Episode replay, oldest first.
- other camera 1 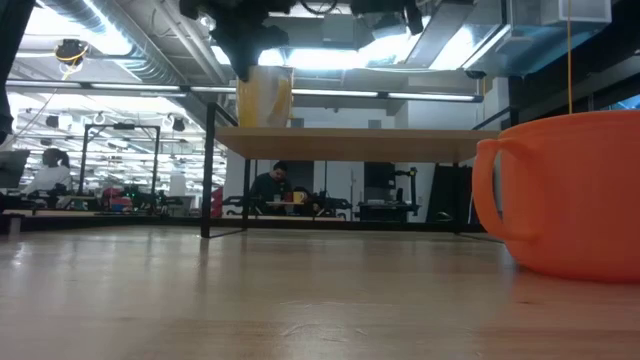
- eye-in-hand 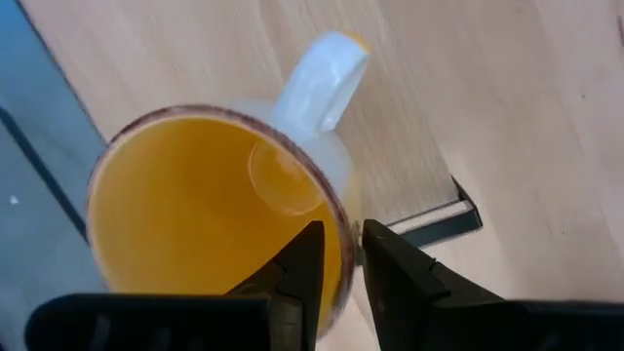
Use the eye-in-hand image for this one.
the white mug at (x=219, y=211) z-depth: 15.4 cm
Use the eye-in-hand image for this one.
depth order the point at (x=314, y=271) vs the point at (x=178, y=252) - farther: The point at (x=178, y=252)
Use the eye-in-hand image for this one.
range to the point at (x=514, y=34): 27.4 cm
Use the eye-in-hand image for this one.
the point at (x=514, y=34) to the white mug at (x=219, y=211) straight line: 28.9 cm
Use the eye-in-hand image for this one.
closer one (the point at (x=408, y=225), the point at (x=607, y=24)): The point at (x=408, y=225)
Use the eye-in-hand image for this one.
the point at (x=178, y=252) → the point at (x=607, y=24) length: 36.1 cm
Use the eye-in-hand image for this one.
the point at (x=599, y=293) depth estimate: 31.0 cm
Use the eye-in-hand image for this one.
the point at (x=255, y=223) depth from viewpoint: 16.7 cm
